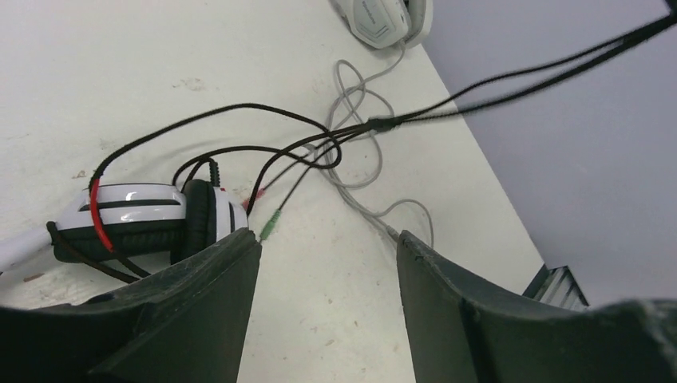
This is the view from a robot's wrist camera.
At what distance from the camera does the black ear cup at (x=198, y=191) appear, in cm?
27.3 cm
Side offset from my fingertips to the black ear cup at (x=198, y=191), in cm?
left: 10.5 cm
